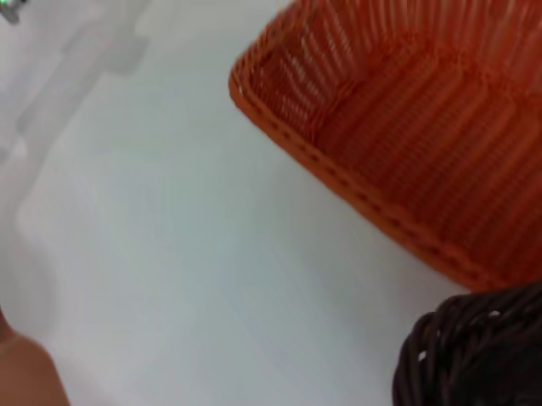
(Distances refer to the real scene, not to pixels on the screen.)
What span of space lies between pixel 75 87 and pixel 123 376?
297 mm

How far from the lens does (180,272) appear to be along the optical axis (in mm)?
406

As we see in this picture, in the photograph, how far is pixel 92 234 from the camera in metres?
0.442

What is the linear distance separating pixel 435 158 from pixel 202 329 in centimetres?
21.8

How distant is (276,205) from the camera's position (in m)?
0.411

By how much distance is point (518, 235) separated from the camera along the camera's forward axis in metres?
0.358

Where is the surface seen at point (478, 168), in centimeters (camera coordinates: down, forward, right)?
(-2.6, 38.4, 15.5)

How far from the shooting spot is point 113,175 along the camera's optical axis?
0.465 metres

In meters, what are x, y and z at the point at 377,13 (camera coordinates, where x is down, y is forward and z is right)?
(-0.153, 0.418, 0.086)

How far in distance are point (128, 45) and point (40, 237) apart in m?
0.215

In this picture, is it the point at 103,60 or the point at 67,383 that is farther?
the point at 103,60

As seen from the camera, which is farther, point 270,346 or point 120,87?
point 120,87

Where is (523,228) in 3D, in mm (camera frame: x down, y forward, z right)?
(17, 359, 176)

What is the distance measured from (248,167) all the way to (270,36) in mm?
109

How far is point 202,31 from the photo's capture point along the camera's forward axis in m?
0.519

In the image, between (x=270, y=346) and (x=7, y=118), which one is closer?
(x=270, y=346)

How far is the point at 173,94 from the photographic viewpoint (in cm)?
49.1

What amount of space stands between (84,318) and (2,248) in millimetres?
114

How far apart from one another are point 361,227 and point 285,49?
0.474 feet

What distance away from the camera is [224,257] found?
402mm

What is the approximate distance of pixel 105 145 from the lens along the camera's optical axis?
19.01 inches
